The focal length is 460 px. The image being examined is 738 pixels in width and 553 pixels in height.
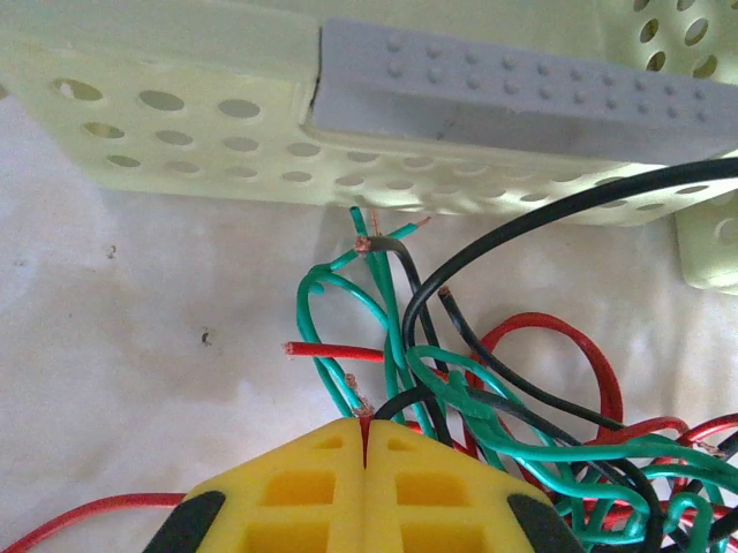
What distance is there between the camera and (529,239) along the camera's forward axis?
0.164 meters

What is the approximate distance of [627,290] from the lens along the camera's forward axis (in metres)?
0.169

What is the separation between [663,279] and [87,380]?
0.200 meters

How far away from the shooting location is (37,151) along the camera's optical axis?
0.131 metres

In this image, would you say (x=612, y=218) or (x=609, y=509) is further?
(x=612, y=218)

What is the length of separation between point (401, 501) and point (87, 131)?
9.4 cm

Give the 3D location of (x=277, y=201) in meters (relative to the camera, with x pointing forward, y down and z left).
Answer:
(0.139, -0.024, 0.026)

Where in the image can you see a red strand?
(367,429)

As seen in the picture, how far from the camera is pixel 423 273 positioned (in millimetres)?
151

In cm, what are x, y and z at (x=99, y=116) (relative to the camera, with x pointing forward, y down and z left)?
(8.7, -3.2, 5.1)

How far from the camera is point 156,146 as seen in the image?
0.331ft

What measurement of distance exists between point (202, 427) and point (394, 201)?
0.086 m

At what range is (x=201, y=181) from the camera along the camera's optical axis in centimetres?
12.2

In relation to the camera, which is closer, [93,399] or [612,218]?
[93,399]

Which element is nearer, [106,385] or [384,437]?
[384,437]

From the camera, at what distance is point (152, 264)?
0.131 m

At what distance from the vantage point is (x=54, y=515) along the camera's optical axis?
4.36 inches

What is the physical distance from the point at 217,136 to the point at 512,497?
0.086m
